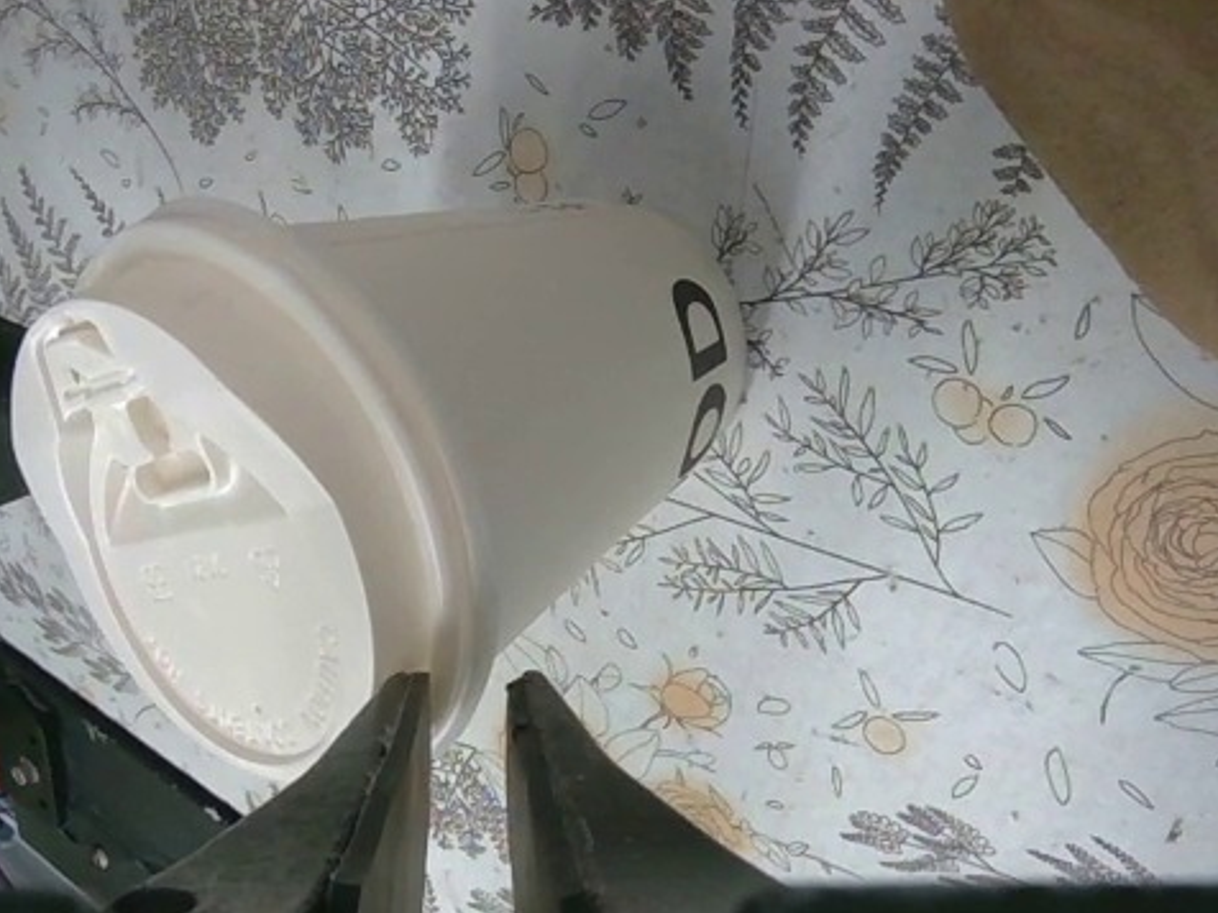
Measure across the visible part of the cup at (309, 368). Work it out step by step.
Real size ≈ 8.4 cm
Edge pixels: (144, 222), (561, 592)
Size in pixels = sqrt((561 - 144)^2 + (592 - 222)^2) = 557 px
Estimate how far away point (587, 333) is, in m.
0.185
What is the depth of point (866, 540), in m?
0.228
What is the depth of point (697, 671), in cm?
26.8
